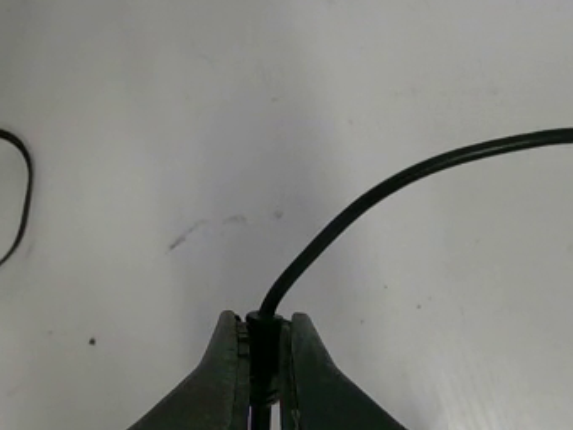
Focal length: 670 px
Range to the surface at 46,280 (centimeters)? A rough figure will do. 34 cm
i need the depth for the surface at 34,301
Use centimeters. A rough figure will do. 34 cm
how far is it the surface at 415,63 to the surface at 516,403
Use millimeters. 171 mm
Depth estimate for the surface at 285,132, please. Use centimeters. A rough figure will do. 34 cm
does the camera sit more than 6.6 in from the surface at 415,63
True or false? true
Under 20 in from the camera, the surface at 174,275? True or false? true
